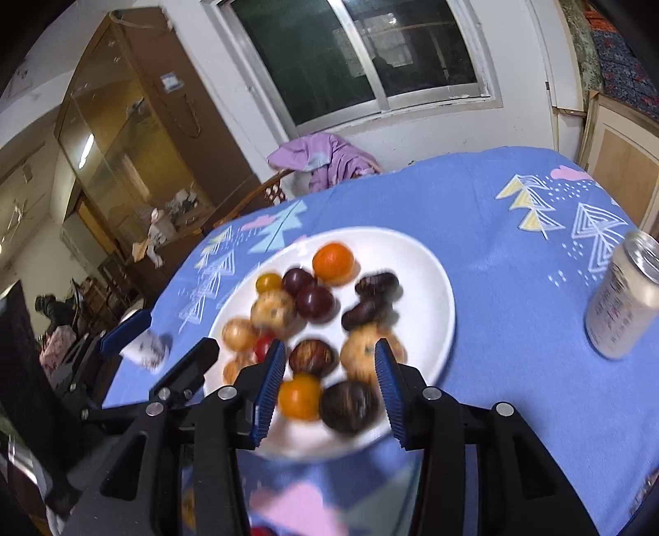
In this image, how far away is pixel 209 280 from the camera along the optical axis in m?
0.447

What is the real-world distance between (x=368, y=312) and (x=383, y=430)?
0.091 meters

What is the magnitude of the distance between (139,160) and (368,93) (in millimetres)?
1291

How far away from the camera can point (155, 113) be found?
719 millimetres

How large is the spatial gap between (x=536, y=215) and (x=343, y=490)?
0.353 metres

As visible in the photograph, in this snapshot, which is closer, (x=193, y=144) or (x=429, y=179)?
(x=429, y=179)

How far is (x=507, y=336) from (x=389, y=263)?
14.3cm

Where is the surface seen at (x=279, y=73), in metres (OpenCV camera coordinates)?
(-0.284, -1.146, 1.033)

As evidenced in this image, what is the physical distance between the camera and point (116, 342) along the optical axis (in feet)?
0.457

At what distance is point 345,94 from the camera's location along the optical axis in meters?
1.075

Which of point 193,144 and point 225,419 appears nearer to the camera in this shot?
point 225,419

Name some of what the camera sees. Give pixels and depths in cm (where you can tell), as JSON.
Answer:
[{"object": "small orange fruit", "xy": [300, 396], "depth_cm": 16.7}, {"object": "can", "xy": [624, 301]}, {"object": "dates", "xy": [372, 299], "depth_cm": 19.9}]

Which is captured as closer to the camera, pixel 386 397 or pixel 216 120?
pixel 386 397

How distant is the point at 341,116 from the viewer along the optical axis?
1.160 meters

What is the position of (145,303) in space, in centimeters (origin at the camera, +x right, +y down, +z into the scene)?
(-137.0, 16.2, 149.6)

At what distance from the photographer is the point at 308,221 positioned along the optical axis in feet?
1.401

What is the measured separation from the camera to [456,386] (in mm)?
167

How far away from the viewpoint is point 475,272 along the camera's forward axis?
0.750 feet
